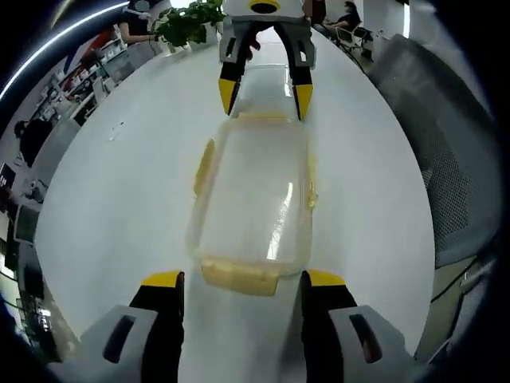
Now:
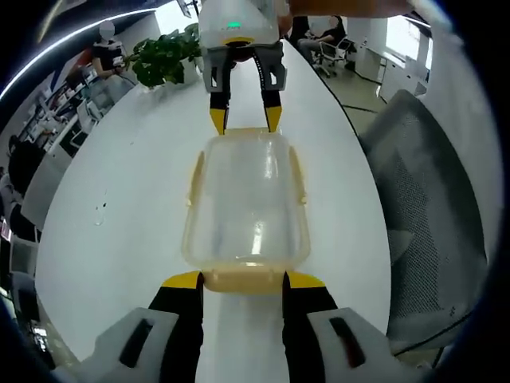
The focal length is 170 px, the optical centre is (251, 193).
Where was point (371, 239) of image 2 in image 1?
[389, 131]
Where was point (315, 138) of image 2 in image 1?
[326, 67]
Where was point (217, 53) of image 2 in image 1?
moved
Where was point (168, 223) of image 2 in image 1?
[185, 113]
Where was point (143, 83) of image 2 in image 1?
[169, 41]
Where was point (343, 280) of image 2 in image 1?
[370, 154]
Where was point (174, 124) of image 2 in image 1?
[198, 65]
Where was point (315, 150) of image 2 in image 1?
[326, 72]
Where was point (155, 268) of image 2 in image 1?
[162, 149]
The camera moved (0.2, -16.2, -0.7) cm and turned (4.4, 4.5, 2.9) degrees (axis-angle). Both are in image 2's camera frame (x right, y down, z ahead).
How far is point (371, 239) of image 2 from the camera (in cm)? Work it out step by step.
Same point in image 1: (389, 131)
Lens distortion: too large to triangulate
Depth ≈ 20.8 cm
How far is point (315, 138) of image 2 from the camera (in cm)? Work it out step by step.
Same point in image 1: (326, 67)
Lens distortion: too large to triangulate
Depth ≈ 32.6 cm
